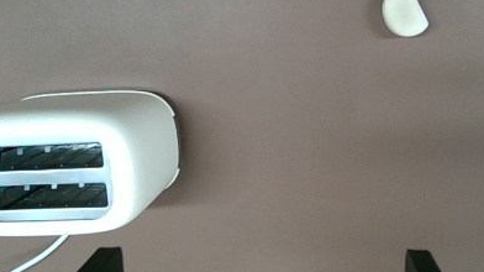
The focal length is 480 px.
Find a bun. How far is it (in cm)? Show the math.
Position in the image: (404, 12)
Opposite edges: (383, 20), (418, 3)
Size in the image = √((418 − 383)² + (20 − 3)²) = 39 px
Actual size ≈ 4.6 cm
Depth = focal length × actual size ÷ size in the image = 480 × 4.6 ÷ 39 = 56.6 cm
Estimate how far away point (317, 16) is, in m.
0.602
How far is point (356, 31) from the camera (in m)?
0.603
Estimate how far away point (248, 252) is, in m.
0.648
